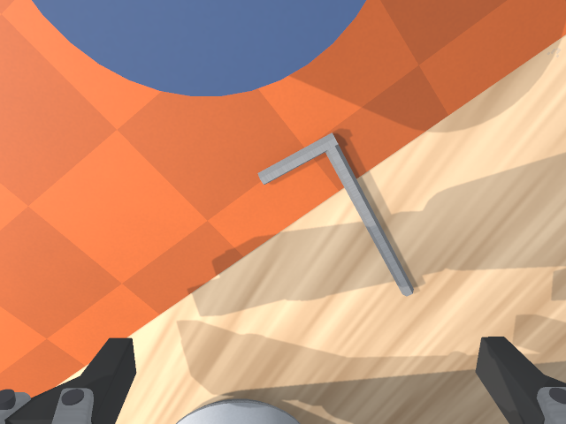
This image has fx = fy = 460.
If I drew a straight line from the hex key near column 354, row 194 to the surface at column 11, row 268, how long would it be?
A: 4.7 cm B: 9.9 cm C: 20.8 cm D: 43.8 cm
B
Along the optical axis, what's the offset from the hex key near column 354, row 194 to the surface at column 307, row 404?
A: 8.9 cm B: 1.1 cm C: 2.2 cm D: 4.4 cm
D
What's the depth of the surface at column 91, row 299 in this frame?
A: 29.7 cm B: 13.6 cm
B
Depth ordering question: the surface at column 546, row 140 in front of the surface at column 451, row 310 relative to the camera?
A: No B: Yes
B
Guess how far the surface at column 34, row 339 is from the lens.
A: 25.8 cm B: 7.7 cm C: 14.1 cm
C
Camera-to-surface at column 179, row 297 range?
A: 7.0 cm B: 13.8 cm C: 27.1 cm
B
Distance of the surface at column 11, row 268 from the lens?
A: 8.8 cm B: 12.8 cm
B
